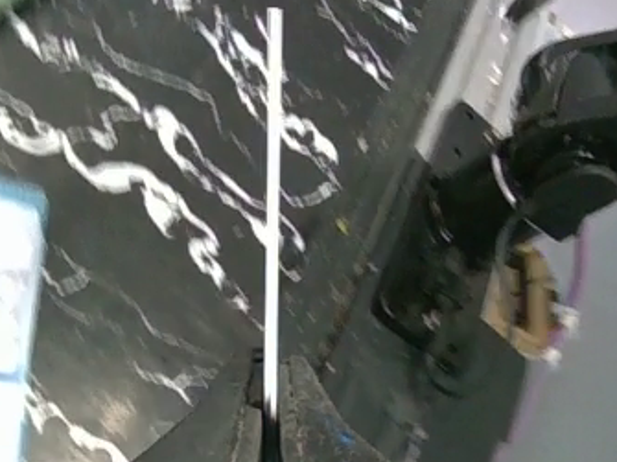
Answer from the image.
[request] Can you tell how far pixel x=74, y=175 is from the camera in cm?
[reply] Pixel x=74, y=175 is at a depth of 36.6 cm.
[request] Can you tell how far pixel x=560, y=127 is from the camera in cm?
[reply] Pixel x=560, y=127 is at a depth of 40.1 cm.
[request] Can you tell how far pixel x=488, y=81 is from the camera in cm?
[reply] Pixel x=488, y=81 is at a depth of 61.6 cm.
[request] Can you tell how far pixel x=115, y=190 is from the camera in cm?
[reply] Pixel x=115, y=190 is at a depth of 37.6 cm.
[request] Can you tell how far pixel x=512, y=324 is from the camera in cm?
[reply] Pixel x=512, y=324 is at a depth of 50.8 cm.
